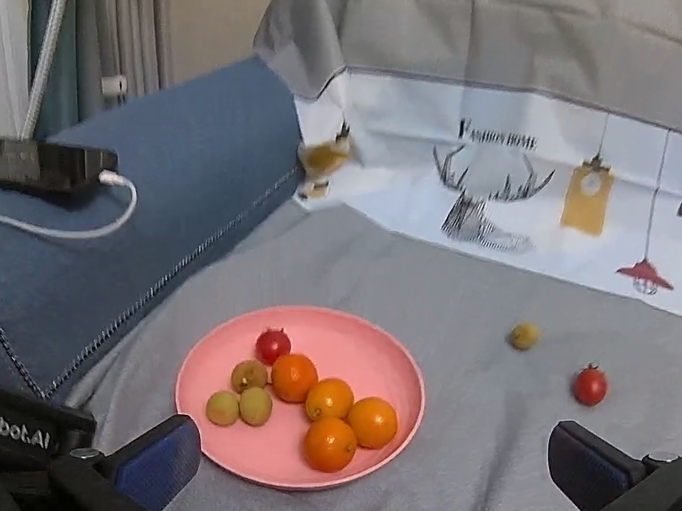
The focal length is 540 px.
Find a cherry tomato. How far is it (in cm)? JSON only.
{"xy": [589, 387], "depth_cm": 45.7}
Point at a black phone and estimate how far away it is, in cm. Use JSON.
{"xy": [50, 170], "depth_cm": 39.1}
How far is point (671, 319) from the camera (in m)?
0.573
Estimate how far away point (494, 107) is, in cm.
72.4
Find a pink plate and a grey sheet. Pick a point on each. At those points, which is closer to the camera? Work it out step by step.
Pink plate: at (346, 348), depth ≈ 48.6 cm
Grey sheet: at (470, 494), depth ≈ 37.7 cm
Depths: 37.7 < 48.6
Closer: grey sheet
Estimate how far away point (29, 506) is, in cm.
7.4
